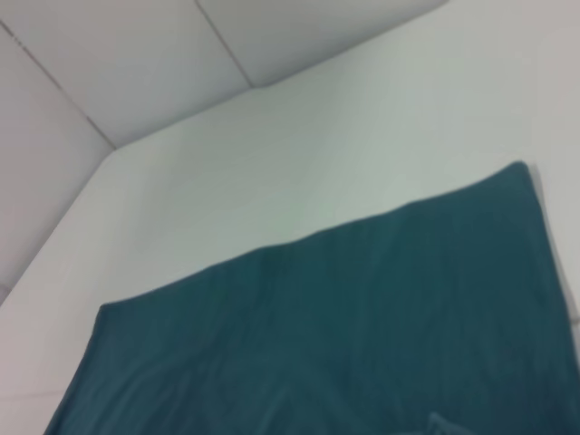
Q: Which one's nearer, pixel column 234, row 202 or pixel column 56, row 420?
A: Pixel column 56, row 420.
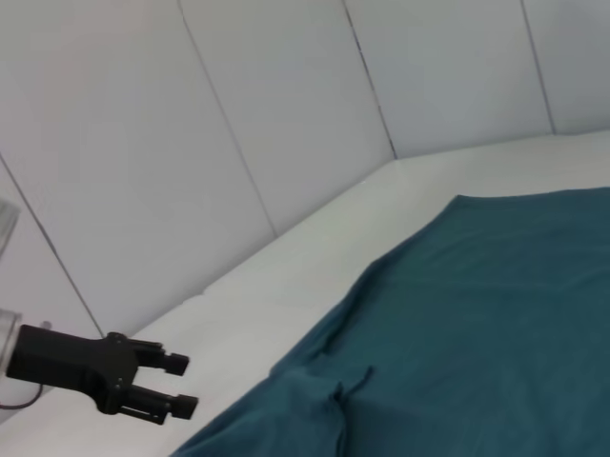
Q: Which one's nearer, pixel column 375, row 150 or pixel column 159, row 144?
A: Pixel column 159, row 144.
